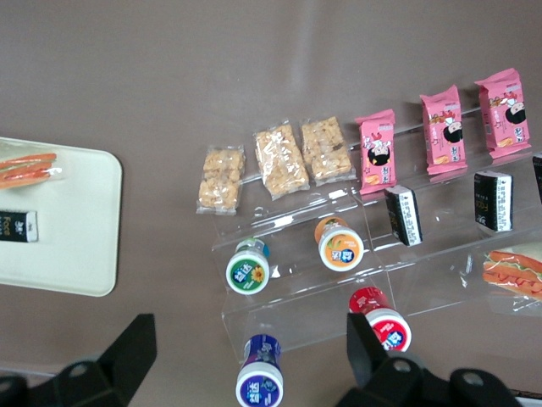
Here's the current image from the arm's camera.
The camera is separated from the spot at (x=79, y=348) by 62.3 cm.
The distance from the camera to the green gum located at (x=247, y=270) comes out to 41.6 cm.
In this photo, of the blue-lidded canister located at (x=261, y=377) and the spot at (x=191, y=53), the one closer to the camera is the blue-lidded canister located at (x=261, y=377).
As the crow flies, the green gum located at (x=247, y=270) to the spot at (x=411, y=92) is 39.3 cm.
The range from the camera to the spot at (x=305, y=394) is 62.3 cm.
